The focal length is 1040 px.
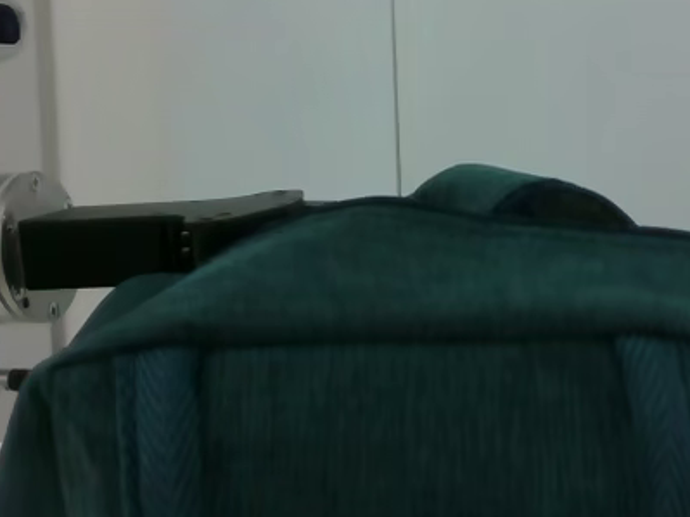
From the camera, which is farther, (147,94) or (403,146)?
(147,94)

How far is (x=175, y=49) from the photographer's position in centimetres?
95.6

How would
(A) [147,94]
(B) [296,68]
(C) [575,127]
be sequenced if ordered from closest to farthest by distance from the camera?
1. (C) [575,127]
2. (B) [296,68]
3. (A) [147,94]

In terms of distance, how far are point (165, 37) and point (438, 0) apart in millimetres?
396

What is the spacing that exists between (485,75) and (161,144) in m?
0.463

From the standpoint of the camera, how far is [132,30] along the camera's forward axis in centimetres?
102.9

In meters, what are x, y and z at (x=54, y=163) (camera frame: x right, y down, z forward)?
(-0.341, -0.112, 1.259)

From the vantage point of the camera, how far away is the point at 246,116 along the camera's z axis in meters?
0.863

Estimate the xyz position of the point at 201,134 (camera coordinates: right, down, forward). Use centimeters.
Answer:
(-12.6, -11.0, 93.1)

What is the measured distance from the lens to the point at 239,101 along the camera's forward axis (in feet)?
2.849

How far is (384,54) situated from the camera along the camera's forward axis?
697 mm

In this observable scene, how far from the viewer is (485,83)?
2.026ft

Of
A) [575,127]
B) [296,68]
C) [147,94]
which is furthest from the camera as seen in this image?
[147,94]

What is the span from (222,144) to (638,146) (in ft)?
1.503

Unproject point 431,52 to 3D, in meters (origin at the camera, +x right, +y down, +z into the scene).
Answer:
(0.055, -0.130, 0.657)

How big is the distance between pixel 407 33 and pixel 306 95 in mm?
130

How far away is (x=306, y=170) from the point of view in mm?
793

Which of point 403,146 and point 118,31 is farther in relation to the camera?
point 118,31

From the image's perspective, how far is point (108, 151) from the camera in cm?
111.6

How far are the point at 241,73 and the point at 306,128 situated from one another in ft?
0.350

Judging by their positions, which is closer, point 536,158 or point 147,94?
point 536,158

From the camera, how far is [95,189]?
1.156 meters

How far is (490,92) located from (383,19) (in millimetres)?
118
